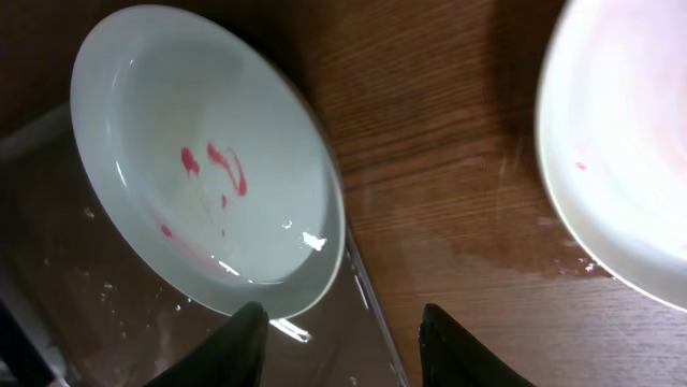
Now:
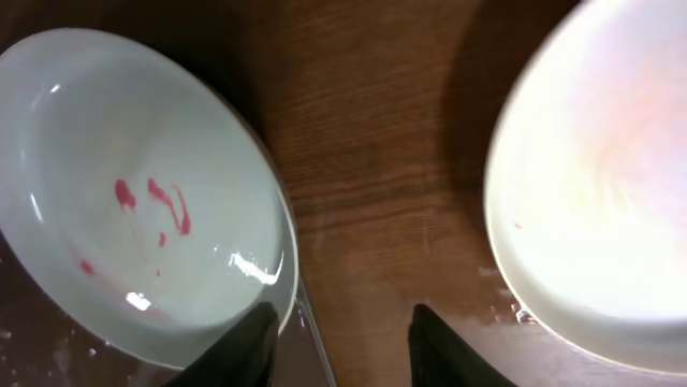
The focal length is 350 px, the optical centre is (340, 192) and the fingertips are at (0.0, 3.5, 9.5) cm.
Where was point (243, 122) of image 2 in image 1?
[290, 85]
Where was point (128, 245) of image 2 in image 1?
[196, 208]
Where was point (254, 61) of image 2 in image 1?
[294, 20]
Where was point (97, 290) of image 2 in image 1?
[176, 251]
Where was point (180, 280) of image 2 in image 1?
[243, 239]
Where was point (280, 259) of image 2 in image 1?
[328, 224]
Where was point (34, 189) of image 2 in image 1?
[120, 158]
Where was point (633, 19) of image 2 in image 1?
out of view
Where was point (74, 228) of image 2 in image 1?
[153, 194]
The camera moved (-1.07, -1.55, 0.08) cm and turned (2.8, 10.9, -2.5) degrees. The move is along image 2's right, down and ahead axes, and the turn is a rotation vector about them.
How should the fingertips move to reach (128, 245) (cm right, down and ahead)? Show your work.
Same point in image 1: (196, 208)
Lens distortion: small
Without the rotation = (196, 208) rotated by (-2.8, -10.9, 2.5) degrees = (109, 219)
Disparity in y = 219 - 245 = -26 px
Pixels from centre = 219 - 192 = 27 px
Depth = (focal length · move down - pixels from centre · move ahead) / disparity = (350 · (-1.55) - 27 · 0.08) / (-26) = (-542.5 - 2.16) / (-26) = -544.66 / (-26) = 20.9 cm
Right of the camera = (x - centre x) · depth / focal length = (128 - 340) · 20.9 / 350 = -12.7 cm
Down from the camera = (y - centre y) · depth / focal length = (245 - 192) · 20.9 / 350 = 3.2 cm
From the fingertips = (right, down, depth) - fingertips = (-12.7, 3.2, 20.9) - (0.0, 3.5, 9.5) = (-12.7, -0.3, 11.4) cm
Between the fingers? no
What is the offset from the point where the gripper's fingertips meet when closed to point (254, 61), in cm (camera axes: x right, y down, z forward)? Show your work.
Same point in image 1: (294, 20)
Lens distortion: small
Without the rotation = (294, 20) rotated by (-2.8, -10.9, 2.5) degrees = (233, 31)
Disparity in y = 31 - 61 = -30 px
Pixels from centre = 31 - 192 = -161 px
Depth = (focal length · move down - pixels from centre · move ahead) / disparity = (350 · (-1.55) - (-161) · 0.08) / (-30) = (-542.5 - (-12.88)) / (-30) = -529.62 / (-30) = 17.7 cm
Right of the camera = (x - centre x) · depth / focal length = (254 - 340) · 17.7 / 350 = -4.3 cm
Down from the camera = (y - centre y) · depth / focal length = (61 - 192) · 17.7 / 350 = -6.6 cm
From the fingertips = (right, down, depth) - fingertips = (-4.3, -6.6, 17.7) - (0.0, 3.5, 9.5) = (-4.3, -10.1, 8.2) cm
Between the fingers? no
